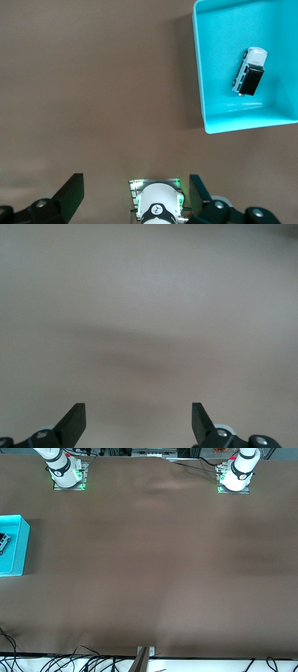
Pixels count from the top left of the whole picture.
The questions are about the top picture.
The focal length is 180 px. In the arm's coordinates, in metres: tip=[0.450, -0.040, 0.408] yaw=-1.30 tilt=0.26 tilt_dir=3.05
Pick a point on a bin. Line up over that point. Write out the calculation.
Bin: pixel (201, 83)
Where the gripper would land: (158, 85)
Gap right in the image ≈ 0.114 m
Gap up in the image ≈ 0.022 m
Image right, in the arm's axes = (cos(yaw), sin(yaw)) = (cos(-1.30), sin(-1.30)) = (0.267, -0.964)
Image up, in the arm's axes = (-sin(yaw), cos(yaw)) = (0.964, 0.267)
Move = gap right · image right + gap up · image up = 0.114 · (0.267, -0.964) + 0.022 · (0.964, 0.267) = (0.052, -0.104) m
New position = tip + move = (0.450, -0.040) + (0.052, -0.104) = (0.502, -0.144) m
Length of the move = √(0.052² + (-0.104)²) = 0.116 m
Lined up before moving (within 0.02 m)? 0.116 ≥ 0.02, so no
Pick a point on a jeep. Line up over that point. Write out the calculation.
Jeep: pixel (250, 71)
Where the gripper would land: (158, 85)
Gap right in the image ≈ 0.245 m
Gap up in the image ≈ 0.048 m
Image right, in the arm's axes = (cos(yaw), sin(yaw)) = (cos(-1.30), sin(-1.30)) = (0.267, -0.964)
Image up, in the arm's axes = (-sin(yaw), cos(yaw)) = (0.964, 0.267)
Move = gap right · image right + gap up · image up = 0.245 · (0.267, -0.964) + 0.048 · (0.964, 0.267) = (0.112, -0.223) m
New position = tip + move = (0.450, -0.040) + (0.112, -0.223) = (0.562, -0.263) m
Length of the move = √(0.112² + (-0.223)²) = 0.250 m
Lined up before moving (within 0.02 m)? 0.250 ≥ 0.02, so no
